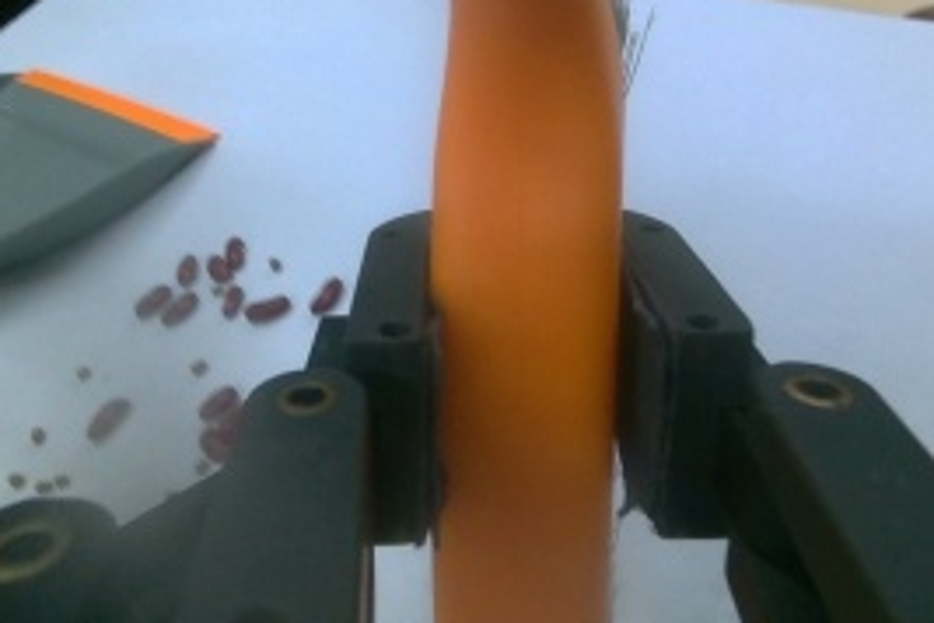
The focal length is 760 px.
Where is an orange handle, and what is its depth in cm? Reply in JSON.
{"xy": [526, 183], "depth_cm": 8.2}
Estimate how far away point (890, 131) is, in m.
0.28
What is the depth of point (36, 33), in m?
0.50
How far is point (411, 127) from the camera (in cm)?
34.3
